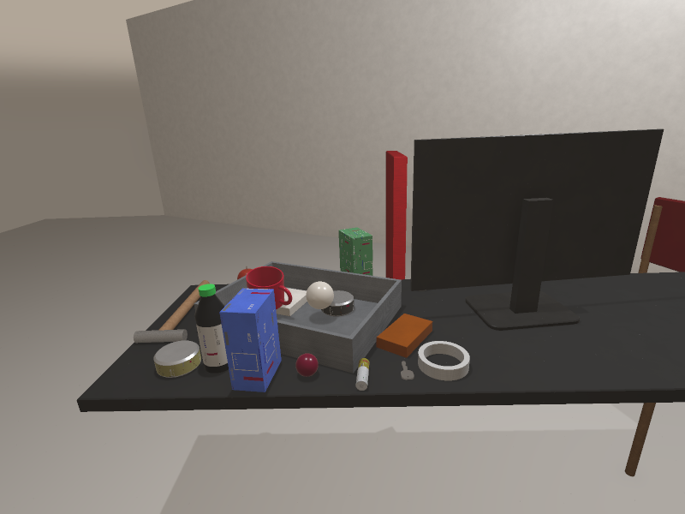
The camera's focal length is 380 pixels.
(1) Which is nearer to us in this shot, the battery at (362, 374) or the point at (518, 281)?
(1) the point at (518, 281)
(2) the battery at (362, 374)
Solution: 2
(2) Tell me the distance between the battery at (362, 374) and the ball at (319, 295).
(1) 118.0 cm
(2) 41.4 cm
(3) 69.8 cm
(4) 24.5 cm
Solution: 4
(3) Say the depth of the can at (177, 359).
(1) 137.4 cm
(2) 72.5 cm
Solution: 2
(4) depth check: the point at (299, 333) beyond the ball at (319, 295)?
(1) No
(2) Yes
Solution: 1
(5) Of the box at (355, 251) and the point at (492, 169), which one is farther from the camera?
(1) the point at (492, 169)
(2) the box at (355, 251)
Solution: 2
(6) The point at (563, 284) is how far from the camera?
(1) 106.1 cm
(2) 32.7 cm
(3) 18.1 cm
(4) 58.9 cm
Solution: 1
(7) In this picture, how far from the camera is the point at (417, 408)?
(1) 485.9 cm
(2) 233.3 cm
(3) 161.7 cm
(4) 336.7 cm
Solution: 3
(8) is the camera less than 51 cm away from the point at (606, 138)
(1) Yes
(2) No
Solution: 2
